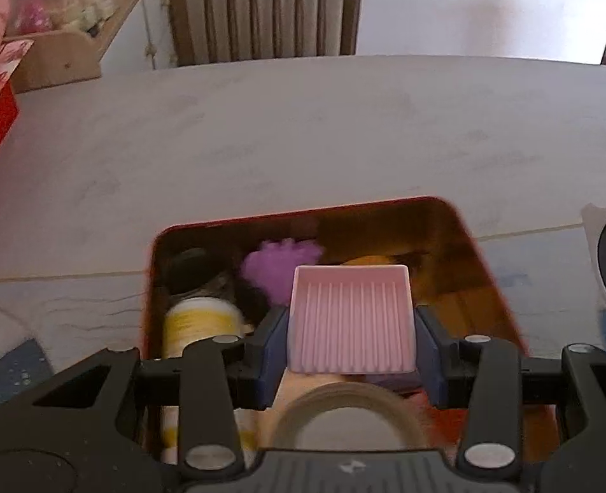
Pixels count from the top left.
The surface at (314,328) lies at roughly 0.161 metres from the camera.
Of the pair the surface at (139,376) and the surface at (202,451), the one farther out is the surface at (139,376).
The z-distance from the camera to the surface at (32,17) is 0.499 metres.
The Euclidean distance from the surface at (314,328) to the surface at (338,20) measures 1.026 metres.
Between the surface at (338,20) and the surface at (209,416), the more distant from the lens is the surface at (338,20).
The 3D distance between the surface at (202,451) and the surface at (209,416) comes to 0.011 metres.
The surface at (282,27) has a depth from the camera of 1.051 metres.
